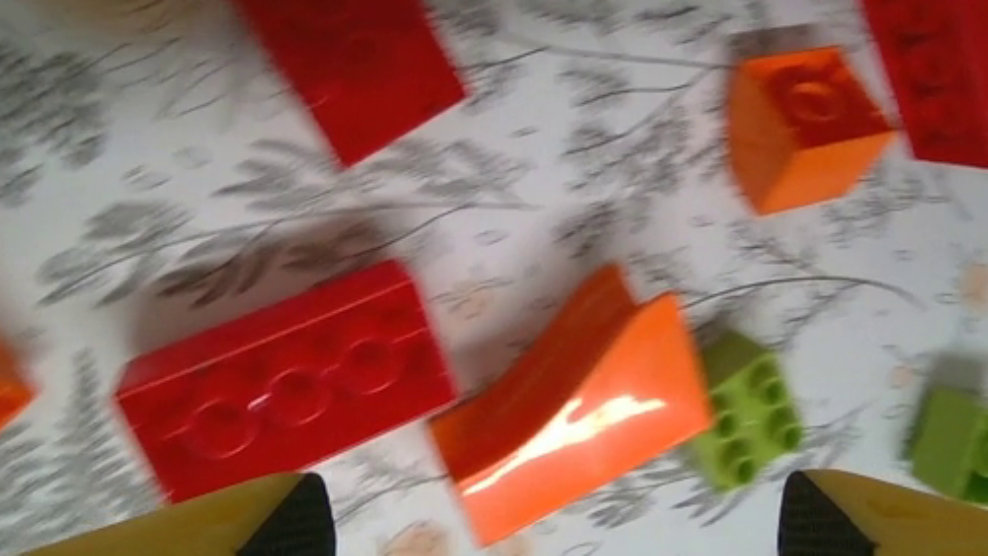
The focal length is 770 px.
(1) If this photo were turned upside down, would the orange wedge show up to the right or left of the long red block seen at (x=288, y=379)?
Solution: left
(2) Does a tool sliding straight from the long red block seen at (x=288, y=379) to the orange wedge move toward the image's left edge?
Solution: no
